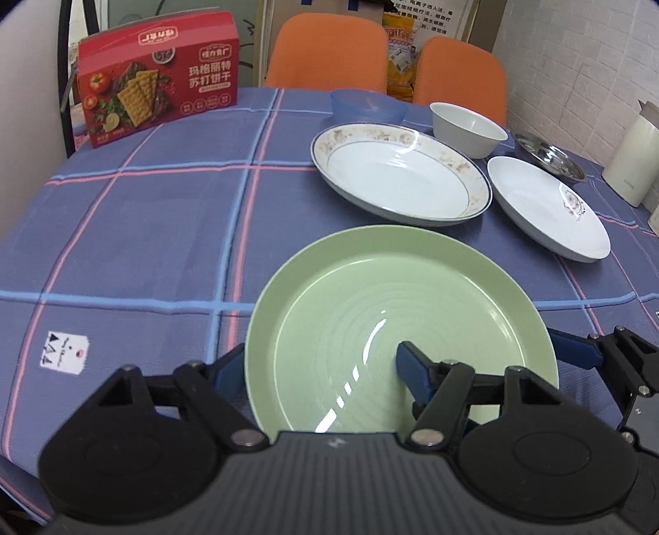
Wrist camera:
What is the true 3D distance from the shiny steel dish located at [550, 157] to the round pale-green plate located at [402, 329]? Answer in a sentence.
Measured in 3D, the distance from the shiny steel dish located at [550, 157] to the round pale-green plate located at [402, 329] is 0.442m.
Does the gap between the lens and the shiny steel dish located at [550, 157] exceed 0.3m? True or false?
True
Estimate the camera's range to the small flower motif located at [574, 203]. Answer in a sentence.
Seen from the camera, the small flower motif located at [574, 203] lies at a depth of 0.315m.
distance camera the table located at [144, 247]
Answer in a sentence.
The distance between the lens and the table located at [144, 247] is 0.195m.
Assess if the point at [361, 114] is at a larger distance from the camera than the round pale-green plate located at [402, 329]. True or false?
True
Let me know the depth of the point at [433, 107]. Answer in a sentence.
The point at [433, 107] has a depth from the camera of 0.370m.
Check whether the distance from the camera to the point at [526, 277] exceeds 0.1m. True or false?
True
